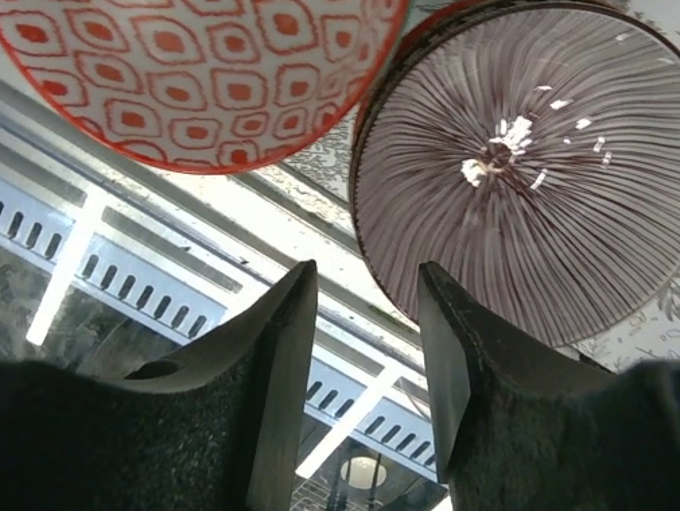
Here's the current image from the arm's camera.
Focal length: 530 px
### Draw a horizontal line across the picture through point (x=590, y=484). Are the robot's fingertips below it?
No

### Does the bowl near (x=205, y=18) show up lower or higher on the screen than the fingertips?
Higher

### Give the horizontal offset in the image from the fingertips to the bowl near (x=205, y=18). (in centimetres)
Left by 5.4 centimetres

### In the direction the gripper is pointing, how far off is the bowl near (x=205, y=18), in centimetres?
7.6 centimetres

